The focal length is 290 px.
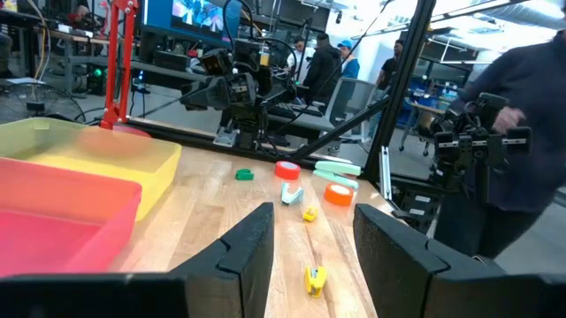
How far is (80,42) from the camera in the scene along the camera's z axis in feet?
12.838

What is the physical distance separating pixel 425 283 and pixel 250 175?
1.890ft

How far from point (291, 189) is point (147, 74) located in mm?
765

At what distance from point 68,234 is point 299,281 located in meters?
0.288

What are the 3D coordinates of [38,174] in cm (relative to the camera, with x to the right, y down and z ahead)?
(-30.2, 1.5, 34.8)

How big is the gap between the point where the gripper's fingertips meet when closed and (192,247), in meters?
0.310

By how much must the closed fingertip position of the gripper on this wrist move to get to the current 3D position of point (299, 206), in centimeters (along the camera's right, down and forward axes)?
(1.8, 6.7, 45.3)

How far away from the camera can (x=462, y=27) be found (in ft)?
14.323

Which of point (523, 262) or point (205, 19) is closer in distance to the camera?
point (205, 19)

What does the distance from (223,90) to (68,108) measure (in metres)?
2.307

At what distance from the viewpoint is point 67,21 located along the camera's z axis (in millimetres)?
3657

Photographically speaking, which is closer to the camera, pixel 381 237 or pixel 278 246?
pixel 381 237

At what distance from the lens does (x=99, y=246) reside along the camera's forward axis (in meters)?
0.269

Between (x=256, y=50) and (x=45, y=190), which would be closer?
(x=45, y=190)

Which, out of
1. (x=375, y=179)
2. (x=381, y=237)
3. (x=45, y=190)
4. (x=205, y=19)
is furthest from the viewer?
(x=205, y=19)

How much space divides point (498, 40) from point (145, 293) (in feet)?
18.499

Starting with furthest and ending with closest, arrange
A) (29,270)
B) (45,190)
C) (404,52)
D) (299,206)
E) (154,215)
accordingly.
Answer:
1. (404,52)
2. (299,206)
3. (154,215)
4. (45,190)
5. (29,270)

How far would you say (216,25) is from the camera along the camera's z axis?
1221 millimetres

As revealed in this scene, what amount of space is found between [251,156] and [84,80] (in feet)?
15.059

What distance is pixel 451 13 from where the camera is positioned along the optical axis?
3753 millimetres

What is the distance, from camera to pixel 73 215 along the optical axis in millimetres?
365

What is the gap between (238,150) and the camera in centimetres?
75.5

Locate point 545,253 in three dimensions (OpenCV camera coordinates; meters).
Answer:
(2.235, 0.788, 2.440)

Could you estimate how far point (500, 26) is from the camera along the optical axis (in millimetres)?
4217

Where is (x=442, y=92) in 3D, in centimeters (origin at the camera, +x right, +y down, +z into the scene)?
(255.1, -113.6, 461.0)

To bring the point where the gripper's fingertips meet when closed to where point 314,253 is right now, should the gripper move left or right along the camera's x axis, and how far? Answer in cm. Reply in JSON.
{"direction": "right", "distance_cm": 3.3}

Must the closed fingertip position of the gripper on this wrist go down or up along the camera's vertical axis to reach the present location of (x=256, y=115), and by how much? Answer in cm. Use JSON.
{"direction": "up", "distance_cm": 13.8}
